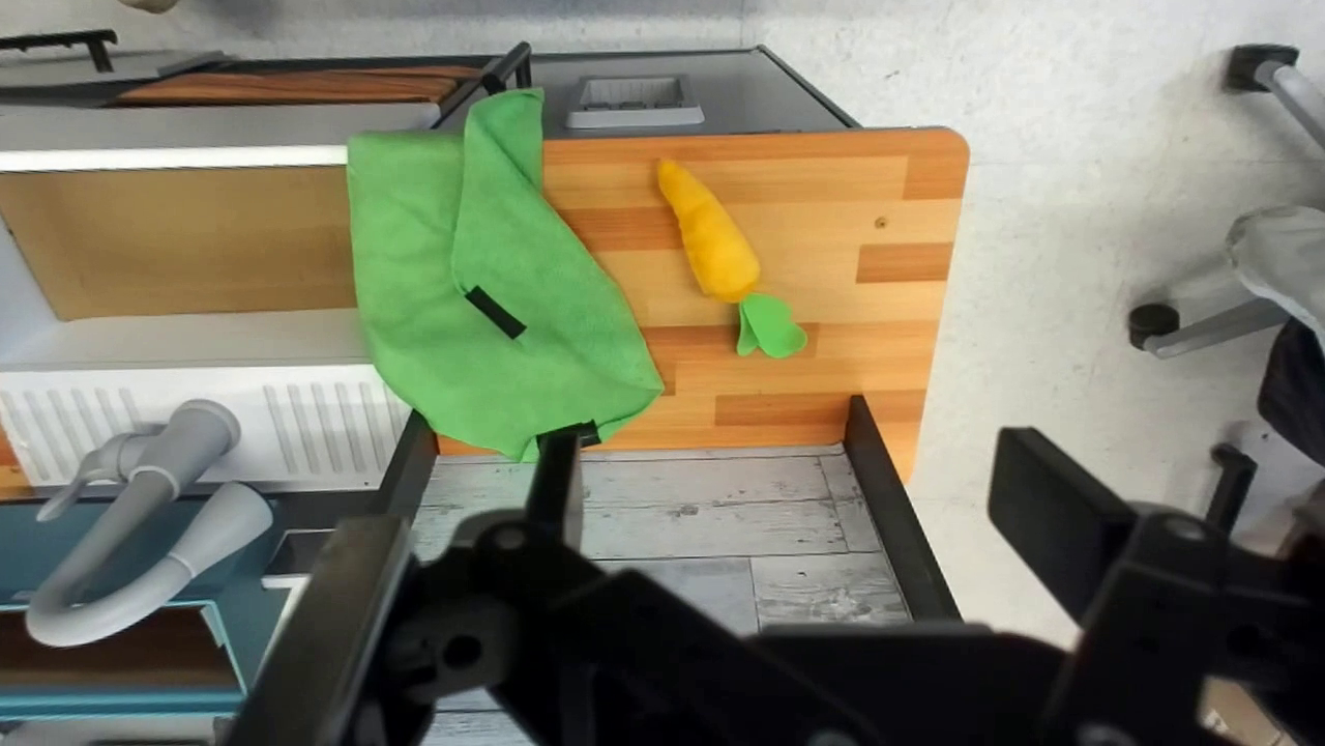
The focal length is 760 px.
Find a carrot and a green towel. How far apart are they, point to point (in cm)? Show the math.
Carrot: at (713, 245), depth ~ 50.8 cm
Green towel: at (488, 237), depth ~ 51.4 cm
Difference in the image plane ~ 15.2 cm
Depth difference = 51.4 - 50.8 = 0.6 cm
Distance = sqrt(difference in the image plane**2 + depth difference**2) = sqrt(15.2**2 + 0.6**2) = 15.2 cm
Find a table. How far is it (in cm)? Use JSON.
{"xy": [887, 351], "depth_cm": 58.2}
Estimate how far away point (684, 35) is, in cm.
98.7
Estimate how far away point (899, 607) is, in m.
0.478
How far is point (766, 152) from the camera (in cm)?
51.0
